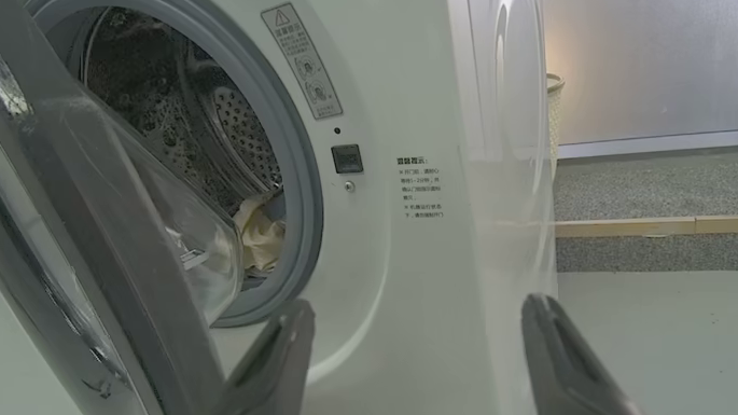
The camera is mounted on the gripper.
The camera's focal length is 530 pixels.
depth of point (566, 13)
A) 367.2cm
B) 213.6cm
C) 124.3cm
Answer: C
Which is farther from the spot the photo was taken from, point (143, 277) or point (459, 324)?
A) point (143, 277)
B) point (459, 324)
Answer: B
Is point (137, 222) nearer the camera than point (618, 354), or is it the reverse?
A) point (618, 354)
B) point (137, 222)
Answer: B
